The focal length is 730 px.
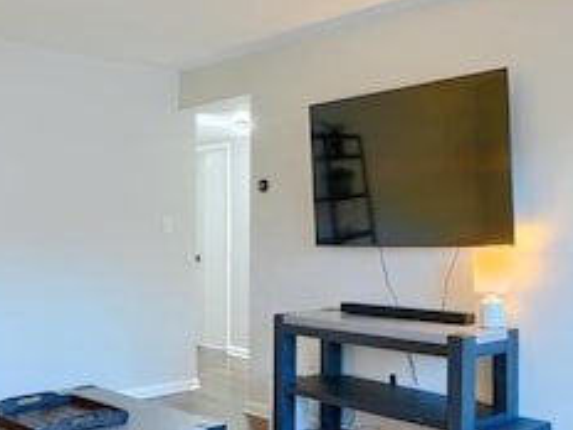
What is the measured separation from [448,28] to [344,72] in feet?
2.54

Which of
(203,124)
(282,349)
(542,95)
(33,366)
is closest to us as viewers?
(542,95)

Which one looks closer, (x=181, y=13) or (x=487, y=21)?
(x=487, y=21)

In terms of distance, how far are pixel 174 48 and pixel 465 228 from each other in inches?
97.7

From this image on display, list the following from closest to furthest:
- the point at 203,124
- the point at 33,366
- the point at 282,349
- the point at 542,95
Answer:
1. the point at 542,95
2. the point at 282,349
3. the point at 33,366
4. the point at 203,124

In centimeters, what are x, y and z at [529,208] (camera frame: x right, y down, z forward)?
(108, -3, 310)

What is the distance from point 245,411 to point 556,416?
2.39 metres

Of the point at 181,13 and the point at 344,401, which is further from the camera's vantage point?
the point at 181,13

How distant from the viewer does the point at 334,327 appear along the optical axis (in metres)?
3.58

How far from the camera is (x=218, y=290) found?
763 centimetres

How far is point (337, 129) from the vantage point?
13.1 ft

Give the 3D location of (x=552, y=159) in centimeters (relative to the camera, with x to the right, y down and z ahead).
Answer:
(114, -24, 301)

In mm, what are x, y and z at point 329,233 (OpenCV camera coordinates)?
(262, 102, 4104)

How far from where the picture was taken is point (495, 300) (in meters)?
3.12

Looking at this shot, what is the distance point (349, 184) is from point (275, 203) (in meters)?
0.83

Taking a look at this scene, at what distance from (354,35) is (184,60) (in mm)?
1597

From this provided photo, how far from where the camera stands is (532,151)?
3.09 metres

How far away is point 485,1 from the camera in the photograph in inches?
130

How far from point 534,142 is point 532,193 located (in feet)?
0.75

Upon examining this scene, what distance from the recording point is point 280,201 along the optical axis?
4.61 m

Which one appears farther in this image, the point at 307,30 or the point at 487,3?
the point at 307,30

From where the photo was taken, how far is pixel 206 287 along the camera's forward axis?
7.78m

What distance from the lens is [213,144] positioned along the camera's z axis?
7691mm
